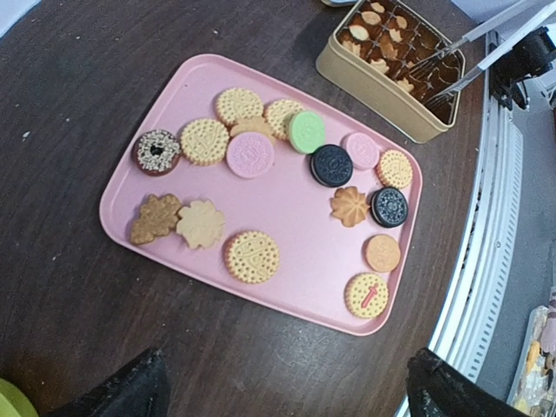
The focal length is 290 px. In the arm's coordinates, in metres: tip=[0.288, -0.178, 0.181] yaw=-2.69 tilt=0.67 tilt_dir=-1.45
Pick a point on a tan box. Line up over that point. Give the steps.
Tan box: at (348, 69)
Spot straight below the gripper: (242, 311)
Offset right in the picture: about 0.103 m
Offset up in the picture: about 0.257 m
Picture right, in the arm's axes = (cos(yaw), sin(yaw)) = (cos(-2.69), sin(-2.69)) = (-0.900, -0.436)
Picture up, in the arm's axes = (-sin(yaw), cos(yaw)) = (0.436, -0.900)
Move = offset right * picture right + offset up * picture up = 0.103 * (-0.900, -0.436) + 0.257 * (0.436, -0.900) = (0.019, -0.276) m
Target = tip + move = (0.288, -0.178) + (0.019, -0.276) = (0.307, -0.454) m
Distance to move = sqrt(0.019^2 + (-0.276)^2) = 0.277 m
Lined up before moving (within 0.02 m)? 0.277 >= 0.02, so no
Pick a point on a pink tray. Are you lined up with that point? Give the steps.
Pink tray: at (284, 204)
Spot straight below the gripper: (242, 311)
Offset right in the picture: about 0.038 m
Offset up in the picture: about 0.104 m
Picture right, in the arm's axes = (cos(yaw), sin(yaw)) = (cos(-2.69), sin(-2.69)) = (-0.900, -0.436)
Picture up, in the arm's axes = (-sin(yaw), cos(yaw)) = (0.436, -0.900)
Move = offset right * picture right + offset up * picture up = 0.038 * (-0.900, -0.436) + 0.104 * (0.436, -0.900) = (0.011, -0.110) m
Target = tip + move = (0.288, -0.178) + (0.011, -0.110) = (0.299, -0.288) m
Distance to move = sqrt(0.011^2 + (-0.110)^2) = 0.111 m
Lined up (within 0.02 m)? 0.111 >= 0.02, so no
